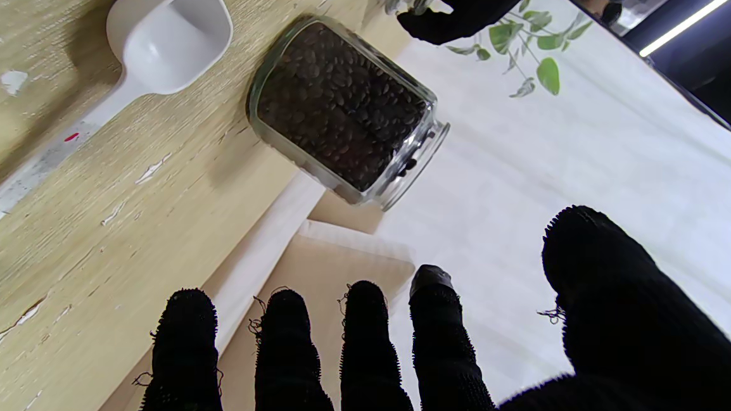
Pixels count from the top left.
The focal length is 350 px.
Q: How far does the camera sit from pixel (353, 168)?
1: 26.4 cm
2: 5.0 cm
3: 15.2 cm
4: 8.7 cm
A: 1
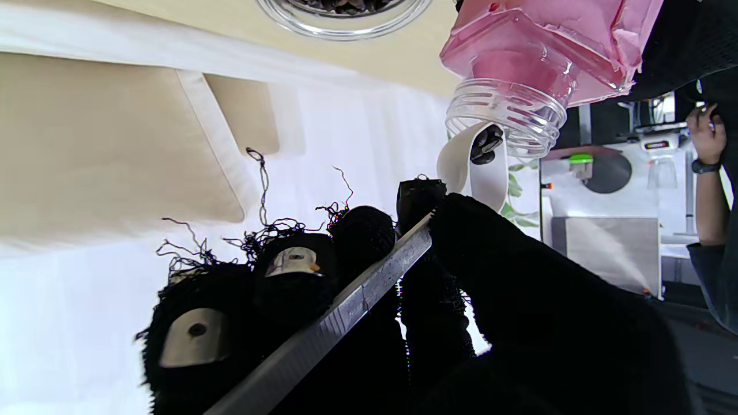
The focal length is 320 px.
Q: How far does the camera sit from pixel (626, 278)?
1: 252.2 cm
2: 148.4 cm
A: 1
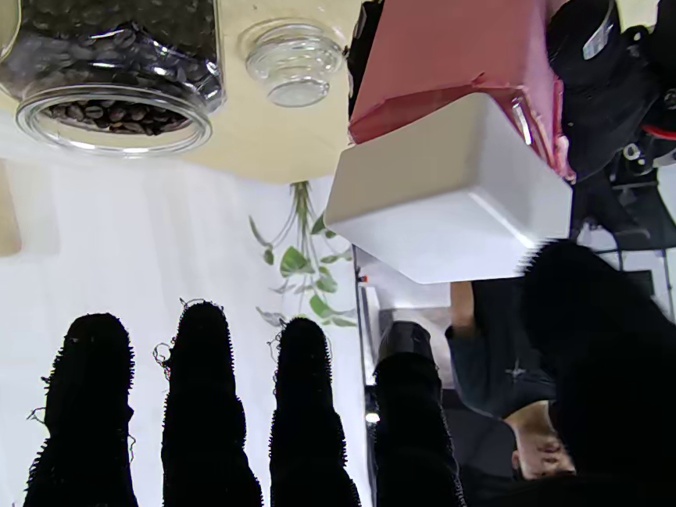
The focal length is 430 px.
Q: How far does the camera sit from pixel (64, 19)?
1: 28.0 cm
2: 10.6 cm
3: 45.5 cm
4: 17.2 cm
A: 4
